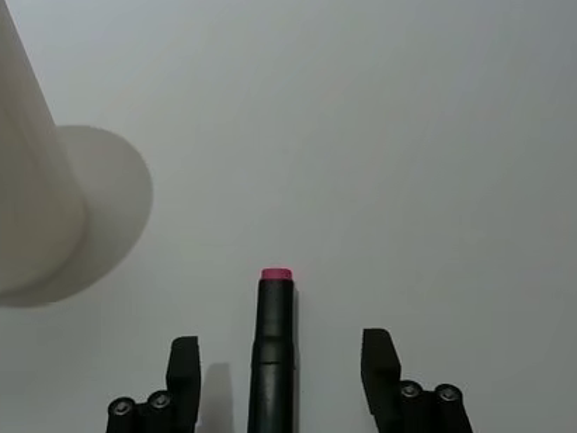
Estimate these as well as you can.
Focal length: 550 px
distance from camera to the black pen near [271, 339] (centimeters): 19.7
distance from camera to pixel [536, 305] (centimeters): 22.4
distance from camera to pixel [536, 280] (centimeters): 22.9
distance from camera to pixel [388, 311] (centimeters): 22.4
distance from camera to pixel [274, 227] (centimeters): 24.3
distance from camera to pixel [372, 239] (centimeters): 23.9
